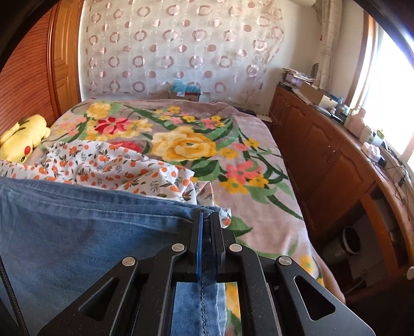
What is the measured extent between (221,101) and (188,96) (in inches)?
15.78

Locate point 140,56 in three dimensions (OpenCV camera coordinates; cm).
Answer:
(-70.5, -129.3, 130.2)

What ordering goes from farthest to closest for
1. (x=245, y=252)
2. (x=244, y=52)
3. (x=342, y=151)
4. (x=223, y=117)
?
(x=244, y=52)
(x=223, y=117)
(x=342, y=151)
(x=245, y=252)

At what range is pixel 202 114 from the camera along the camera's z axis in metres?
1.068

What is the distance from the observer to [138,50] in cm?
125.3

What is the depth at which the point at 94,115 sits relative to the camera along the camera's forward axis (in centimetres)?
85.0

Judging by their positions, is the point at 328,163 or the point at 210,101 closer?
the point at 328,163

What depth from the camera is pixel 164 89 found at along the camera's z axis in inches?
63.83

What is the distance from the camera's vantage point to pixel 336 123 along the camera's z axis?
90.6 cm

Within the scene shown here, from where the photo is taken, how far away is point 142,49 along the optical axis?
125.1 cm

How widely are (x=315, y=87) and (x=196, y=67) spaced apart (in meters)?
1.248

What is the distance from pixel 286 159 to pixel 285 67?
1.069 meters

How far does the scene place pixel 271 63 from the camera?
1.360 m

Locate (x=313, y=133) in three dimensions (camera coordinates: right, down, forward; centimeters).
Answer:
(82.7, -33.6, 103.4)

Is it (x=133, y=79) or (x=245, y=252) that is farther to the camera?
(x=133, y=79)

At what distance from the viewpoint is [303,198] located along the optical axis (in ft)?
3.703

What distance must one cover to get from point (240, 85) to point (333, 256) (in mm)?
1785

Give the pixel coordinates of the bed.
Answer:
(253,186)
